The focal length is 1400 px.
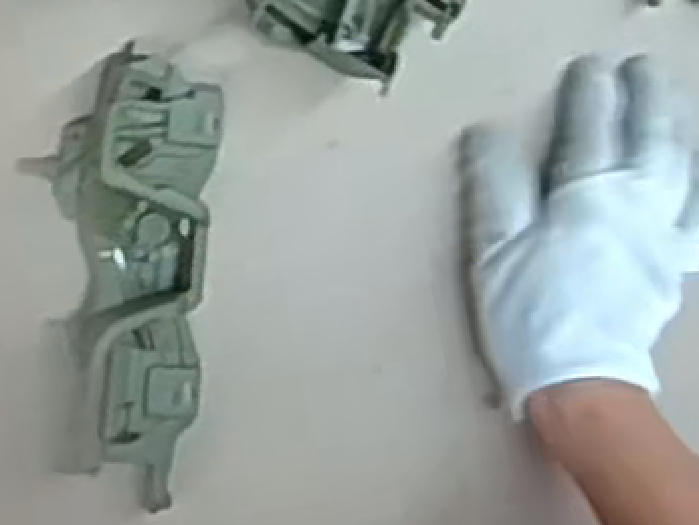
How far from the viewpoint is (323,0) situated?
1.918 ft

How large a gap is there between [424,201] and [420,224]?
1.1cm

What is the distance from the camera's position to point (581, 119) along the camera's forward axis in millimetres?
630

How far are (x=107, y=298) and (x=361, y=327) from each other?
11.6 centimetres

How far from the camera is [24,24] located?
0.605 meters

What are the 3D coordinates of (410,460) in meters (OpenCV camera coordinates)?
(0.026, 0.088, 0.636)

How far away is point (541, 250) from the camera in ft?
1.976

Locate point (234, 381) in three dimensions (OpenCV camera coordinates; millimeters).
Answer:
(-52, 53, 631)

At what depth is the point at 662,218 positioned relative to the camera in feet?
2.031

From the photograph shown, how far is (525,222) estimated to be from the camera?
60.6cm

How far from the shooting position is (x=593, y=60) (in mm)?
642

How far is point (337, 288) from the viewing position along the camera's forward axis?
2.087 feet

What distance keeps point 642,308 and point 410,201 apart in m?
0.110

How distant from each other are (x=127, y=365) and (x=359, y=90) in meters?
0.160

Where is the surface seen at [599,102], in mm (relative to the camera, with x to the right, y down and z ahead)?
(110, -72, 632)

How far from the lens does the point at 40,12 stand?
605mm
